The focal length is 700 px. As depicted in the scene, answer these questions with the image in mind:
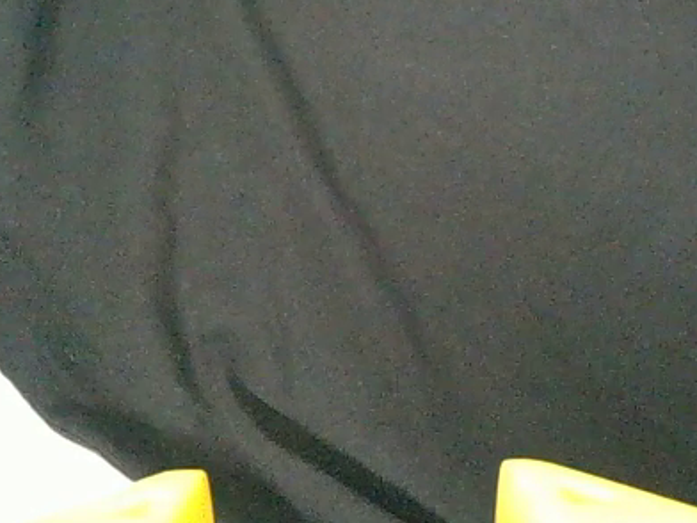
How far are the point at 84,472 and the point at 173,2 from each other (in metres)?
0.158

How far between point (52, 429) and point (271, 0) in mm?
153

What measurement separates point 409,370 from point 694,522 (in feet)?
0.392

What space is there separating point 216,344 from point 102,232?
0.055 meters

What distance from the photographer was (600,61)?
0.200 metres

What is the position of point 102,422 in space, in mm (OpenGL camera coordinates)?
(-72, -47, -203)

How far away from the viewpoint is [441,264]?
19.6 centimetres

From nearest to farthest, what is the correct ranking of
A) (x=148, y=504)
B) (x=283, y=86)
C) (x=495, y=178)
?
(x=148, y=504) < (x=495, y=178) < (x=283, y=86)

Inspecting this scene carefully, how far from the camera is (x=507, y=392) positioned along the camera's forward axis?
0.601ft

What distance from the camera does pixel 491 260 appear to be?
193 mm

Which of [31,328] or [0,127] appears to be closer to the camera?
[31,328]

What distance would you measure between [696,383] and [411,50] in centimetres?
12.4

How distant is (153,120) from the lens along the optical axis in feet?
0.754

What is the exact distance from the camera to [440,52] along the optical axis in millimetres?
213

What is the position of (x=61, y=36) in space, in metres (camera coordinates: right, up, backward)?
(-0.104, 0.082, -0.248)

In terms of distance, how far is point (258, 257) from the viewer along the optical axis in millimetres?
209

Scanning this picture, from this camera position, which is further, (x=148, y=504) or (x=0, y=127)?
(x=0, y=127)

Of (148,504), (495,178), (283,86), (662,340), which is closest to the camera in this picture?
(148,504)

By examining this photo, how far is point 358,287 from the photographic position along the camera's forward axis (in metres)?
0.199

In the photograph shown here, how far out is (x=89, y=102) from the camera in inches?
9.34

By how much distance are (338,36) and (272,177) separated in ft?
0.169

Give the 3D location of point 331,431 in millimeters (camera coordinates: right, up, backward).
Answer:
(-5, -46, -190)

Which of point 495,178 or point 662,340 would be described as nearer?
point 662,340
